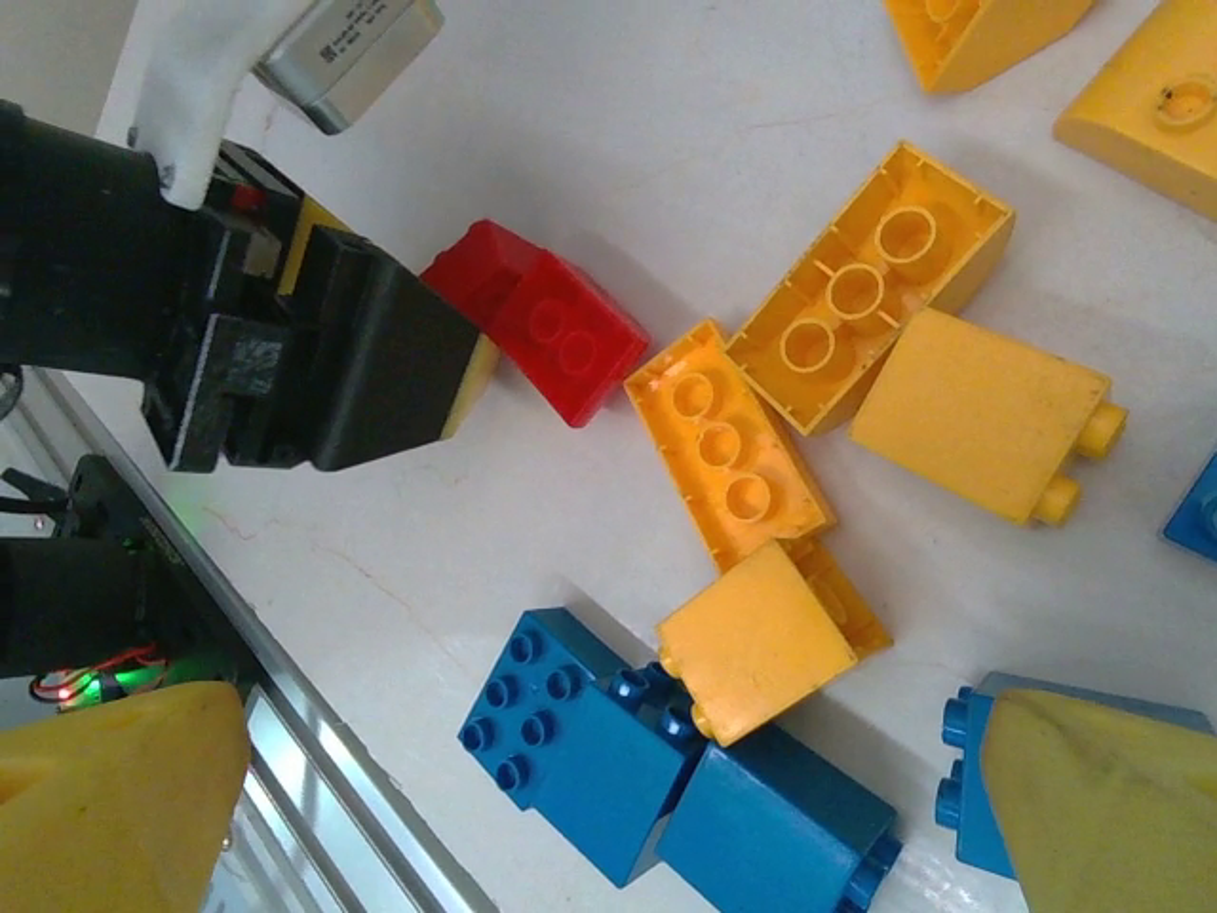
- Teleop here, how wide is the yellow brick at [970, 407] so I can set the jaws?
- 1.5in
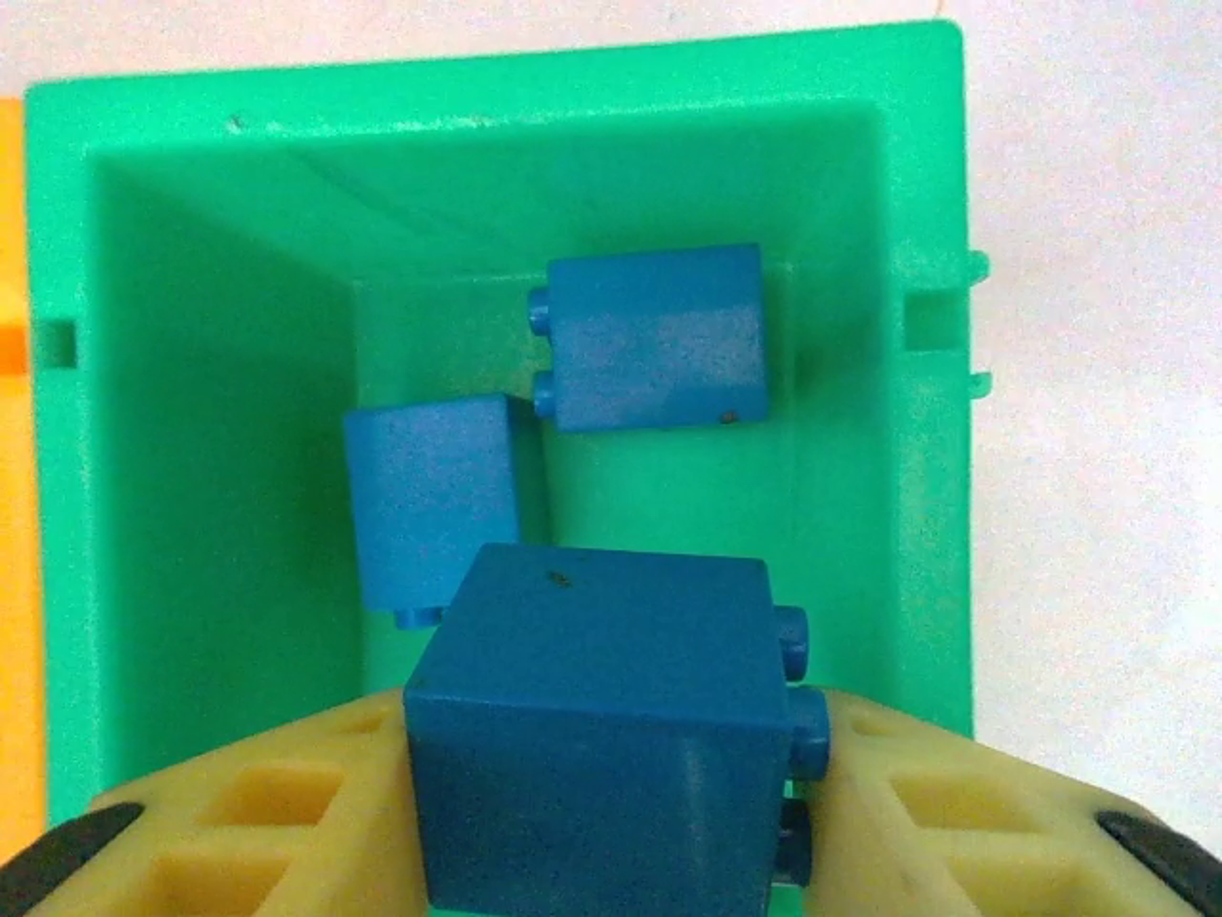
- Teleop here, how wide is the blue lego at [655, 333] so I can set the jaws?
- 1.5in
